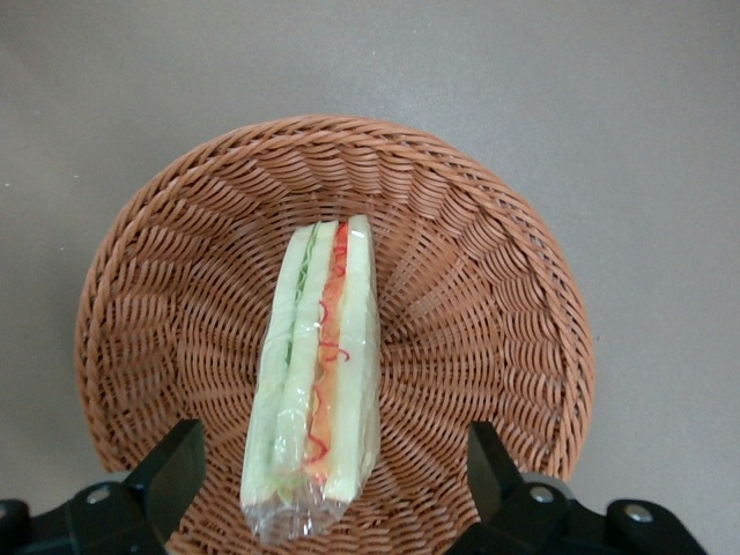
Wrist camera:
Input: Could you check which is nearer to the camera, the spot at pixel (221, 491) or the spot at pixel (578, 359)?
Output: the spot at pixel (578, 359)
Input: Could you check which is nearer to the camera, the spot at pixel (570, 419) or the spot at pixel (391, 460)?
Output: the spot at pixel (570, 419)
Input: Could you check which is nearer to the camera, the spot at pixel (311, 109) or the spot at pixel (324, 337)?
Output: the spot at pixel (324, 337)
Input: Tell me how far into the scene the spot at pixel (13, 176) sits, measured from the camera.
Output: 29.7 centimetres
Input: Say how far the spot at pixel (13, 176) is from the spot at pixel (221, 491).
Output: 25.2 centimetres
